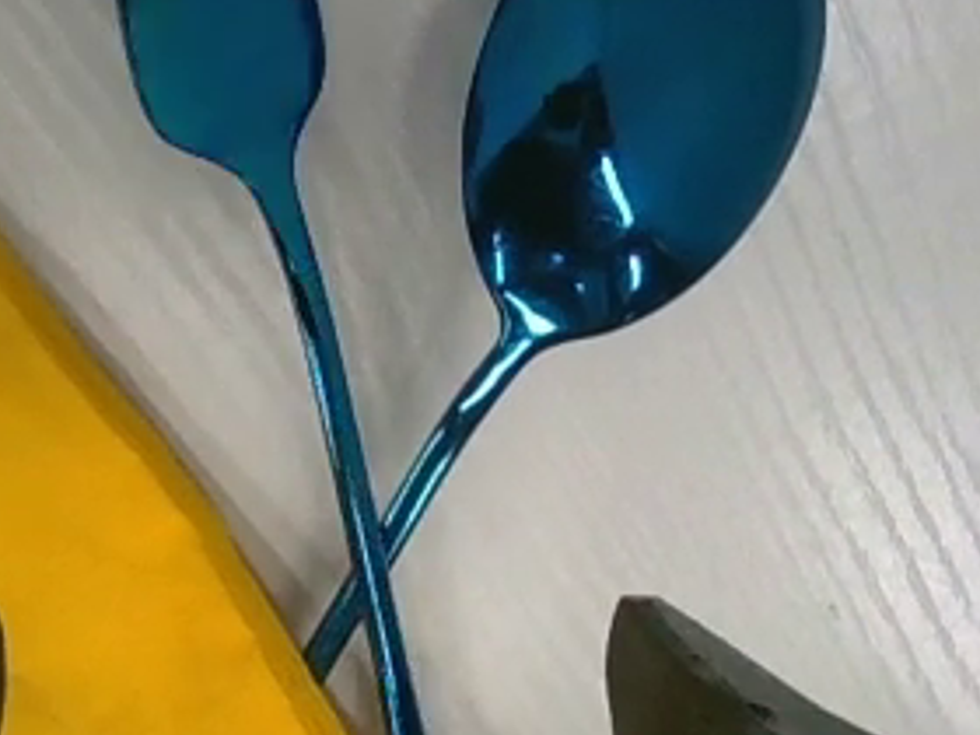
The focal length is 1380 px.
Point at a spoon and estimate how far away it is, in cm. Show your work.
Location: (652, 57)
Edge pixels: (465, 179), (723, 257)
Size in the image = √((723 − 465)² + (257 − 179)²) = 270 px
Real size ≈ 3.2 cm
Distance from the camera = focal length × real size ÷ size in the image = 1380 × 3.2 ÷ 270 = 16.4 cm
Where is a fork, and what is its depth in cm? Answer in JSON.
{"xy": [222, 29], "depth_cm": 15.5}
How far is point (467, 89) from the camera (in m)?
0.163
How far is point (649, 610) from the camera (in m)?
0.139
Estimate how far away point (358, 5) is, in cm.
15.7
